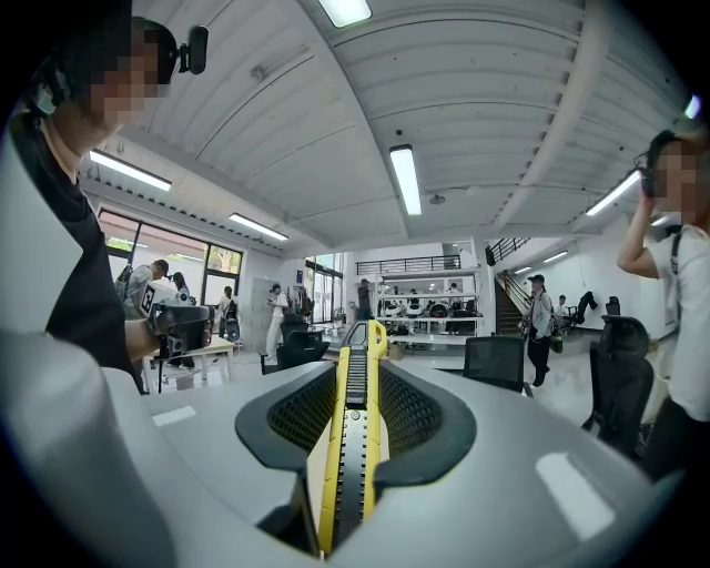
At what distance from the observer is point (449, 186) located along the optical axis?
2.035 m

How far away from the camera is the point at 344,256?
21.359 feet

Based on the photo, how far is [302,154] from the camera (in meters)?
1.581

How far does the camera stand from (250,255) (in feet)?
13.393

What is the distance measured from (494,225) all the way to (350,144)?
3.253 metres

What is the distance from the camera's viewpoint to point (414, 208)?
204.6cm

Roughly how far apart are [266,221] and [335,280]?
3789 mm

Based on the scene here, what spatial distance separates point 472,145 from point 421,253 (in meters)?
6.661

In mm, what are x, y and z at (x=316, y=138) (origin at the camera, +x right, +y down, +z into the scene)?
(-405, -1459, 1373)

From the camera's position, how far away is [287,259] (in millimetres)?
4967

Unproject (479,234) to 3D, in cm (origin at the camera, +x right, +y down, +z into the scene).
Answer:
(259.8, -96.5, 296.8)

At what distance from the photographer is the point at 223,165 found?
4.999 ft

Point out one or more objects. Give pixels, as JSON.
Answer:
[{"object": "yellow-and-black utility knife", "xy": [355, 445]}]

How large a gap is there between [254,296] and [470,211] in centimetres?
499.8

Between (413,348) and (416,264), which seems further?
(416,264)

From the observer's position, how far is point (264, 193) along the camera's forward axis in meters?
2.230

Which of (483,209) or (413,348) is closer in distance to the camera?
(483,209)

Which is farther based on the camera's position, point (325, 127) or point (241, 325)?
point (241, 325)
